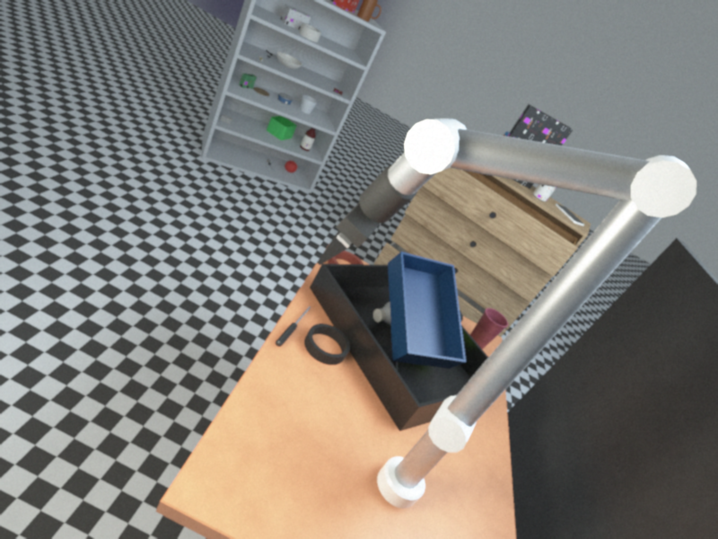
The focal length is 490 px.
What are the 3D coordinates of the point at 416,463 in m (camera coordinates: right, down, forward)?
(0.090, 0.301, 0.758)

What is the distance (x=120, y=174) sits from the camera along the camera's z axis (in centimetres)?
223.8

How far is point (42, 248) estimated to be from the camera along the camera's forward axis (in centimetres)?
169.1

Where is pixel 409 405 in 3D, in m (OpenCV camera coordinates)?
(0.094, 0.253, 0.906)

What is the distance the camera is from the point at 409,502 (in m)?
0.783

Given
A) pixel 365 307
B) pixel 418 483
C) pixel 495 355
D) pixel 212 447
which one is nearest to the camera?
pixel 495 355

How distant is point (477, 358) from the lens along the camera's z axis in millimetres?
1143

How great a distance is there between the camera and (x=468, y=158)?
0.536 metres

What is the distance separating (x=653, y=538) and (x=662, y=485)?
0.089m

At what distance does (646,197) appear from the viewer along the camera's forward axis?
50.3 centimetres

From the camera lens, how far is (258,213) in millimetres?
2519

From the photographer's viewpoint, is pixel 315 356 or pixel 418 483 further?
pixel 315 356

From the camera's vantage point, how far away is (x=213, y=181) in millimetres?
2569

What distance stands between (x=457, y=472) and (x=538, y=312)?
448mm

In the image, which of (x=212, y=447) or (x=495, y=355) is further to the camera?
(x=212, y=447)

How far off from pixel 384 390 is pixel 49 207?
5.264 ft

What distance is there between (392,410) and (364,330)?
0.555 feet

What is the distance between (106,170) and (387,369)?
1.861 metres

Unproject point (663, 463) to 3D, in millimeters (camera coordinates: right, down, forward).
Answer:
(542, 344, 867)

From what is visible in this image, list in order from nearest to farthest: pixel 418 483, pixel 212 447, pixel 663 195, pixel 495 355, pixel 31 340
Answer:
pixel 663 195 → pixel 495 355 → pixel 212 447 → pixel 418 483 → pixel 31 340

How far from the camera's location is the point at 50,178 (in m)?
1.998

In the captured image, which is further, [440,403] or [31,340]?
[31,340]

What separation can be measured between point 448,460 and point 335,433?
0.771 feet
